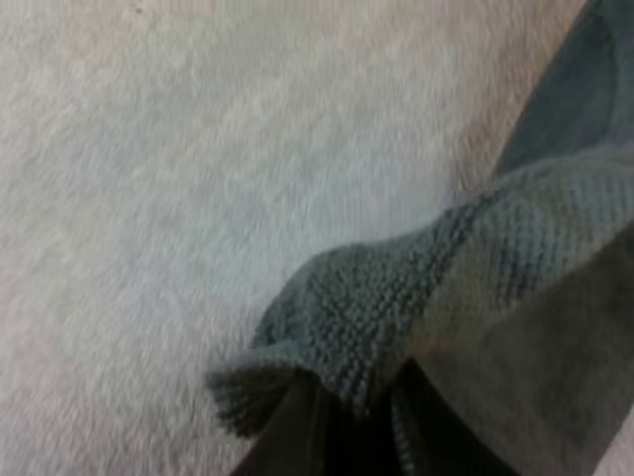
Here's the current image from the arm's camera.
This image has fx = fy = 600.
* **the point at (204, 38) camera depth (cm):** 35.8
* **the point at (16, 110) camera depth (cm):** 33.9
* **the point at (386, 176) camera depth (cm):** 32.2
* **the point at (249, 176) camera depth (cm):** 32.3
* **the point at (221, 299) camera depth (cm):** 29.7
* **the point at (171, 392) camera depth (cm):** 28.2
